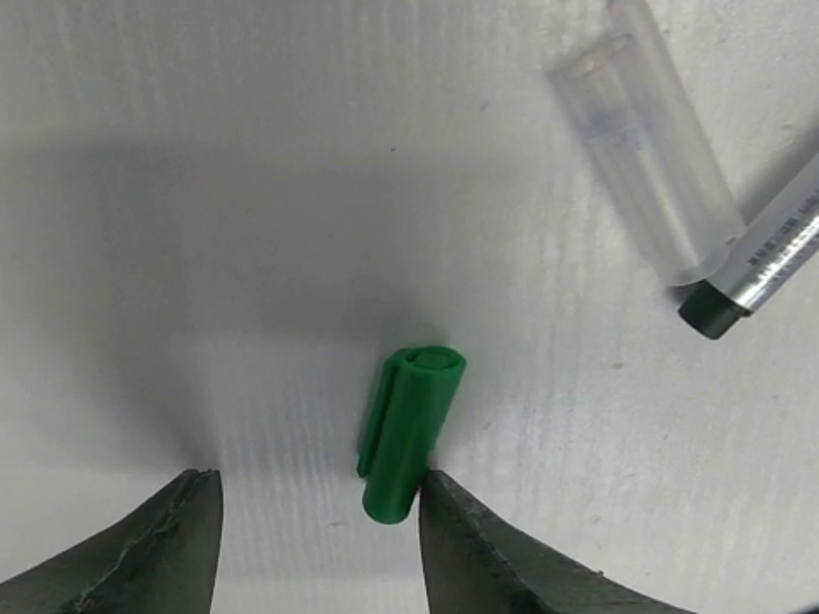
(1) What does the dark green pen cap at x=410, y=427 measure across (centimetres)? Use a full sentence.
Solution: For the dark green pen cap at x=410, y=427, the width is 1.6 centimetres.
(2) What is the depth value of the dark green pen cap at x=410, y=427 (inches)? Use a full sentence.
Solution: The depth of the dark green pen cap at x=410, y=427 is 5.2 inches.
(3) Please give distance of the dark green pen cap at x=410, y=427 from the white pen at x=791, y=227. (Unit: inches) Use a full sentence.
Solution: The distance from the dark green pen cap at x=410, y=427 to the white pen at x=791, y=227 is 2.8 inches.
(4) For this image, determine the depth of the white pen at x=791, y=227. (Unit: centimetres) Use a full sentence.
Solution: The white pen at x=791, y=227 lies at roughly 10.5 centimetres from the camera.
